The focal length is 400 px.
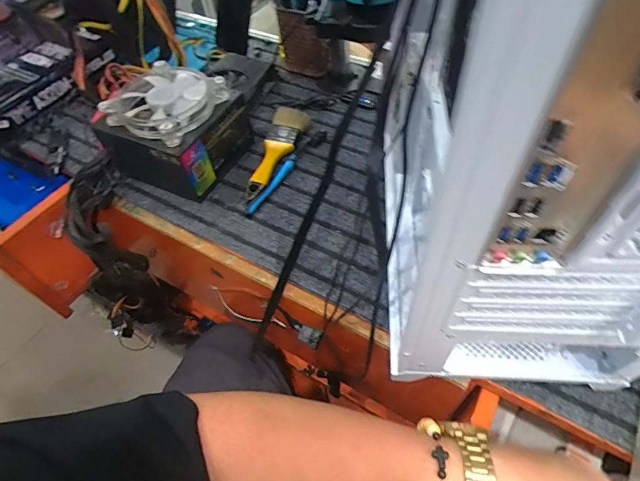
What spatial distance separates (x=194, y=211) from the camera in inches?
21.76

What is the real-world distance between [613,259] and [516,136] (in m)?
0.110

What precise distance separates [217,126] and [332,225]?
20.3cm

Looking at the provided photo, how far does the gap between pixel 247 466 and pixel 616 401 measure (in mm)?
345

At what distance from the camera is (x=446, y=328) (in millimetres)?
291

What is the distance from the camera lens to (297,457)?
293mm

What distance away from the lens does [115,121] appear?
1.750ft

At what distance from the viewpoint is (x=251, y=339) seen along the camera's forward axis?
2.223ft

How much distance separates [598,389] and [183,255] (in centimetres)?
71.1

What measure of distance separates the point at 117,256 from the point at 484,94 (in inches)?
22.35

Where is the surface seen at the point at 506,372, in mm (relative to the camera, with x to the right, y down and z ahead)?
(175, 124, 374)

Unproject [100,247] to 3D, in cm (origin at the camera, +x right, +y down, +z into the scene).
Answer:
(-29.5, 1.0, 54.4)

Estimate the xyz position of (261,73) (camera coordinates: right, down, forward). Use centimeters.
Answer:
(-10.2, -28.9, 69.9)

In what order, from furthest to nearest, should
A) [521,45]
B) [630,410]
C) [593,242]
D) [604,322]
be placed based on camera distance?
1. [630,410]
2. [604,322]
3. [593,242]
4. [521,45]

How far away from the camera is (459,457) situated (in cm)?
28.1

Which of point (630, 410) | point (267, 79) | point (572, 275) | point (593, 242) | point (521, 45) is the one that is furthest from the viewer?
point (267, 79)

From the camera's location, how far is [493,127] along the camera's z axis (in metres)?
0.149

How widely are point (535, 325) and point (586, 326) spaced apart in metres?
0.034

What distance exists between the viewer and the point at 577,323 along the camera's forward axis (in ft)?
0.886

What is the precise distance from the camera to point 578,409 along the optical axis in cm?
37.1

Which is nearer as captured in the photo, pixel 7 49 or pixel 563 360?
pixel 563 360

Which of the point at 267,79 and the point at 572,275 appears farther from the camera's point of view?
the point at 267,79
